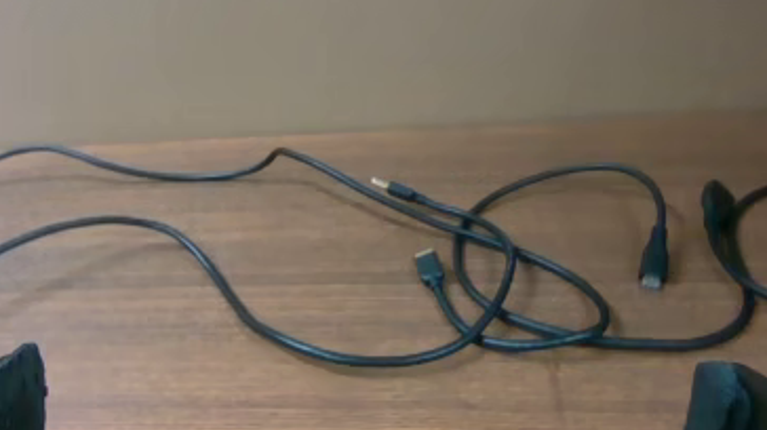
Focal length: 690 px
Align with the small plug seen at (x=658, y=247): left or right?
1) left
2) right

2

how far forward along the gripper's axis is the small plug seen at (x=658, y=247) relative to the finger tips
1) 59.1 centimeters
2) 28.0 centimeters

2

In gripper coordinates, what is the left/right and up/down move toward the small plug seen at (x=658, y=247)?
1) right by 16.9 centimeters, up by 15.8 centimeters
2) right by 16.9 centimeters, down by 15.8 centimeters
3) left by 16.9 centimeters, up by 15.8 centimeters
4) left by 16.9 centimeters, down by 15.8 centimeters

2

